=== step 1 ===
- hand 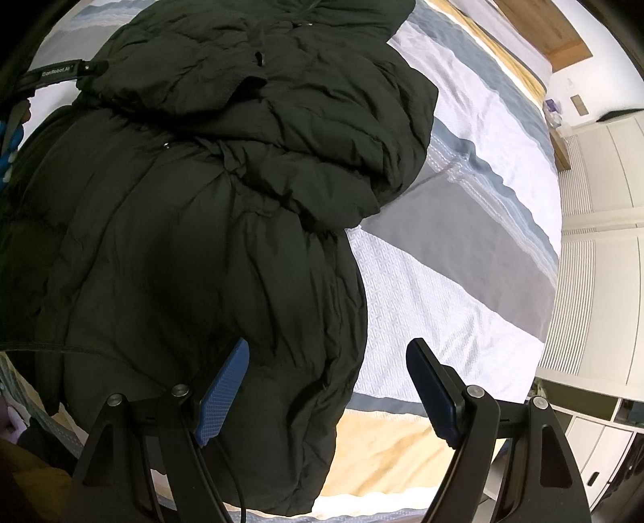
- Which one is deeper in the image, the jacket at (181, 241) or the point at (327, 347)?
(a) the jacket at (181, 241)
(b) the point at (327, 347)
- (b)
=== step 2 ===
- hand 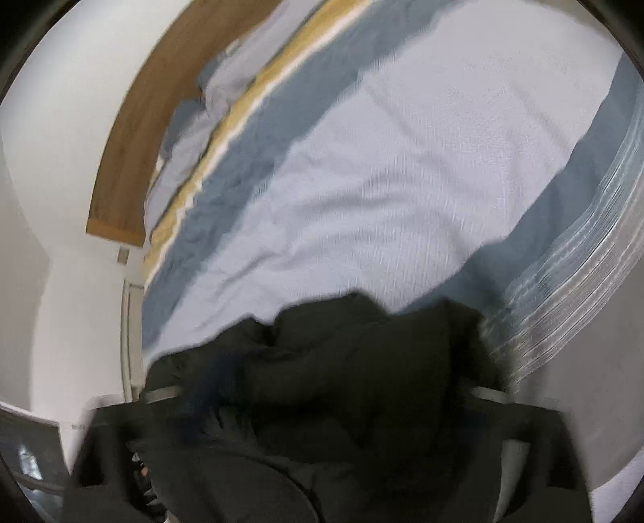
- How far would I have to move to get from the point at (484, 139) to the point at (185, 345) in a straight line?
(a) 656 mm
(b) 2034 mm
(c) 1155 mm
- (a)
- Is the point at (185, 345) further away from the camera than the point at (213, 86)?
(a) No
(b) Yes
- (a)
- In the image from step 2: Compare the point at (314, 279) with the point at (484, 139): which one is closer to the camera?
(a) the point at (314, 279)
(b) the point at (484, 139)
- (b)
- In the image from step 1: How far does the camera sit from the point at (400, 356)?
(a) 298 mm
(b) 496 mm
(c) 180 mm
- (a)
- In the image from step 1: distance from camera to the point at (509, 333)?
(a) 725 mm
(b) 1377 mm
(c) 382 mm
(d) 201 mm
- (c)
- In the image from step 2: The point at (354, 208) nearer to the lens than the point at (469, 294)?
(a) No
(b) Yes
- (a)
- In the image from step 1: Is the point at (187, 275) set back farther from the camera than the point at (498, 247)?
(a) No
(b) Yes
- (a)
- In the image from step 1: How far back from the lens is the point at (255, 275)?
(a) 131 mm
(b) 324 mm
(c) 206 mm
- (c)
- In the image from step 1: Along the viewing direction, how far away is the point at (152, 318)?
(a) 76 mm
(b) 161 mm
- (b)
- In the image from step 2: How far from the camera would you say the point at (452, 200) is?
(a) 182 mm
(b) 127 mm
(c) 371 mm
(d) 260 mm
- (a)
